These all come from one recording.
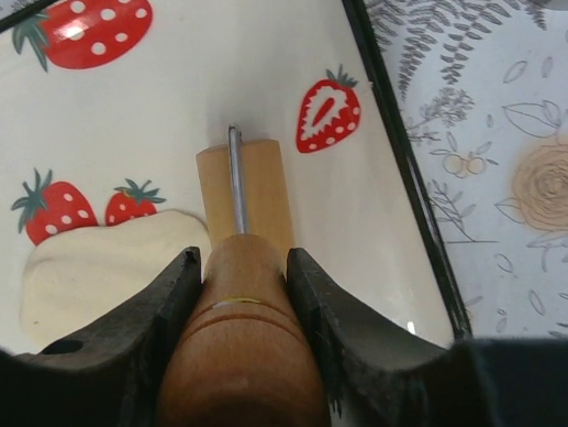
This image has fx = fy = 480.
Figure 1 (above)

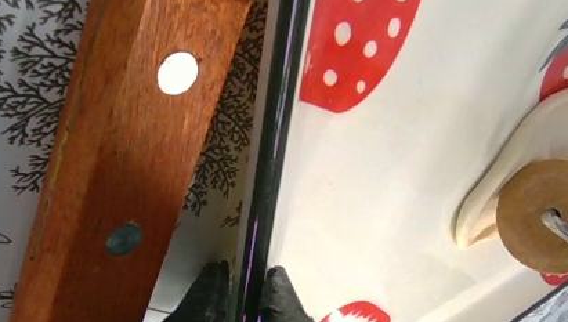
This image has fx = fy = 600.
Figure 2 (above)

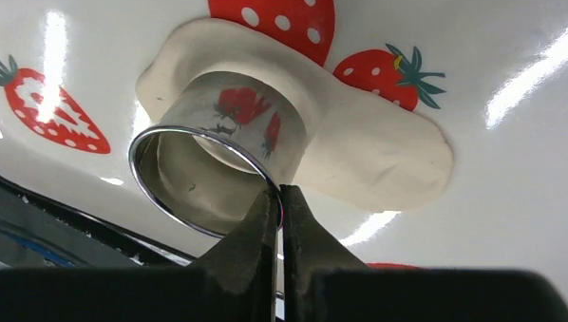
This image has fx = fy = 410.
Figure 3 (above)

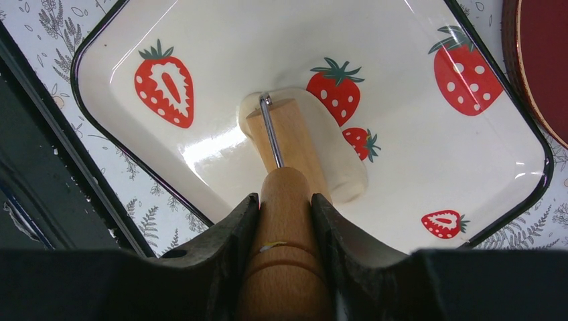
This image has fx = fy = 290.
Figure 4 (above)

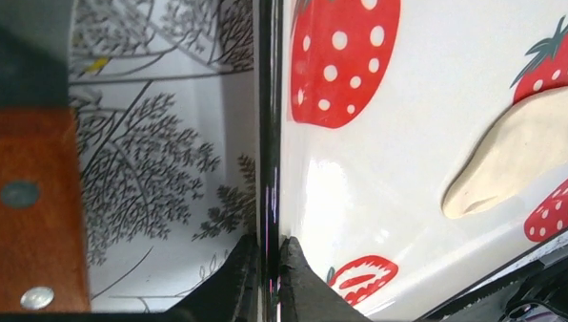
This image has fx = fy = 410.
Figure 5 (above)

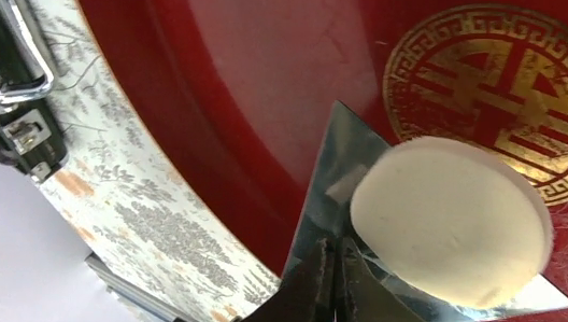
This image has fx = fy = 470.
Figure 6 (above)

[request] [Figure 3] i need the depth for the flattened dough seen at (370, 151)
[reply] roughly 7 inches
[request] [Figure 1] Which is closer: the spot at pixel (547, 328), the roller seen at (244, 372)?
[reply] the roller seen at (244, 372)
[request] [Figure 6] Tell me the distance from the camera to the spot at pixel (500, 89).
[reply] roughly 5 inches
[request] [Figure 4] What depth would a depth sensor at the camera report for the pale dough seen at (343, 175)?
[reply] roughly 10 inches
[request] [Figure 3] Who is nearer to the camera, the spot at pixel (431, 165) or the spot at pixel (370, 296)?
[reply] the spot at pixel (370, 296)
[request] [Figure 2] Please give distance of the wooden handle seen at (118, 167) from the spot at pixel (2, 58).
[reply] roughly 1 inch
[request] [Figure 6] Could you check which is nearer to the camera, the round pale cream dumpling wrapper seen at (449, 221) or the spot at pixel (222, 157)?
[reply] the round pale cream dumpling wrapper seen at (449, 221)
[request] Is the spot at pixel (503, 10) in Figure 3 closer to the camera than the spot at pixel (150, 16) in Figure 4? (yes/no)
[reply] yes
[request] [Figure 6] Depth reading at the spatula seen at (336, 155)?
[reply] roughly 6 inches
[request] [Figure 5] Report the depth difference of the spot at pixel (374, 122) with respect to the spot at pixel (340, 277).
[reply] roughly -2 inches
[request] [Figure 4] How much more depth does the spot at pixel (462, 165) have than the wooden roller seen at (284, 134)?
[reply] roughly 2 inches
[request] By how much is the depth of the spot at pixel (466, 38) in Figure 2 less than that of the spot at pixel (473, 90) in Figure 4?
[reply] 3 inches
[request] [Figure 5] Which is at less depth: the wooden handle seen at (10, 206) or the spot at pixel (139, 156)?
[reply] the wooden handle seen at (10, 206)
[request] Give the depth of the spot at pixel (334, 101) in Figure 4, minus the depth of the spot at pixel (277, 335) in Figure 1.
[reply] 6 inches
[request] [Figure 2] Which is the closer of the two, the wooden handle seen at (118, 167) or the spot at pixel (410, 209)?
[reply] the wooden handle seen at (118, 167)
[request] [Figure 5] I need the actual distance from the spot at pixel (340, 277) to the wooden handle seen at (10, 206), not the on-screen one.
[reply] roughly 6 inches
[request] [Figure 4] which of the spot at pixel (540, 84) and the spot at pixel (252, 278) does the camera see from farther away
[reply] the spot at pixel (540, 84)
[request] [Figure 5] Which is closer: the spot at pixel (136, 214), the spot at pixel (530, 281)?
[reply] the spot at pixel (136, 214)
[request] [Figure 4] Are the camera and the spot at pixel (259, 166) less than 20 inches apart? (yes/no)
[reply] yes
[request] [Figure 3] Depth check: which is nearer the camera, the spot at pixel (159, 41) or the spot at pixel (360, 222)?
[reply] the spot at pixel (159, 41)
